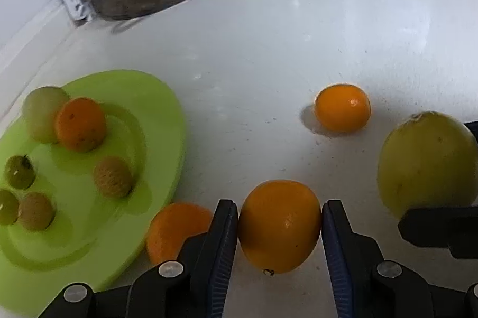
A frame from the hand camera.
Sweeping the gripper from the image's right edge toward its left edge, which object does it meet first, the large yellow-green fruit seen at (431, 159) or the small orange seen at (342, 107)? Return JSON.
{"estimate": "the large yellow-green fruit"}
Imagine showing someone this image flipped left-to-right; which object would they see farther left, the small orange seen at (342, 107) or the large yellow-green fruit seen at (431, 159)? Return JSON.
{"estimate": "the large yellow-green fruit"}
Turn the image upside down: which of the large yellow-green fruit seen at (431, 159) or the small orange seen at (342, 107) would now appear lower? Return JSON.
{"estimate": "the small orange"}
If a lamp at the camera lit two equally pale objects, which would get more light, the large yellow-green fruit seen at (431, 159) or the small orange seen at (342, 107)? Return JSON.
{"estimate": "the large yellow-green fruit"}
